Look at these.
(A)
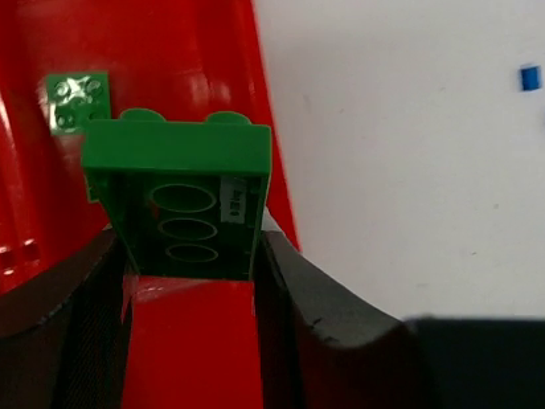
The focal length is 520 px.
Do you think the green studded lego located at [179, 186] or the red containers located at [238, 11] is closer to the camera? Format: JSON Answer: {"estimate": "green studded lego"}
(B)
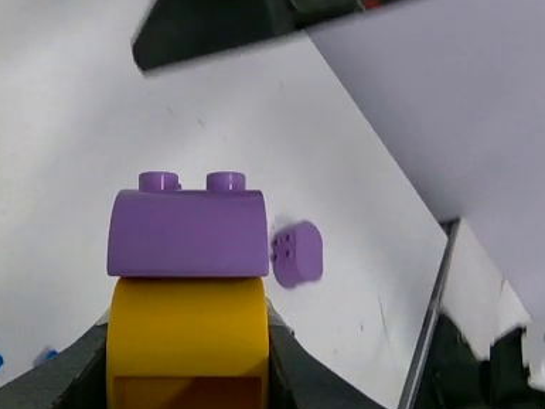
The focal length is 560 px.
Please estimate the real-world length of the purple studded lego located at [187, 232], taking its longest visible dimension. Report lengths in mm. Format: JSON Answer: {"estimate_mm": 31}
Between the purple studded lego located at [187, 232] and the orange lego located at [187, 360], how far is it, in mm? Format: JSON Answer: {"estimate_mm": 25}
